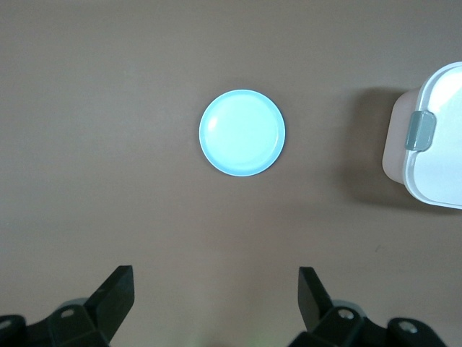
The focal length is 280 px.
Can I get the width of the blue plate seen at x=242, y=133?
About 18.9 centimeters.
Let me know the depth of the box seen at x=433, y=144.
About 46.3 centimeters.
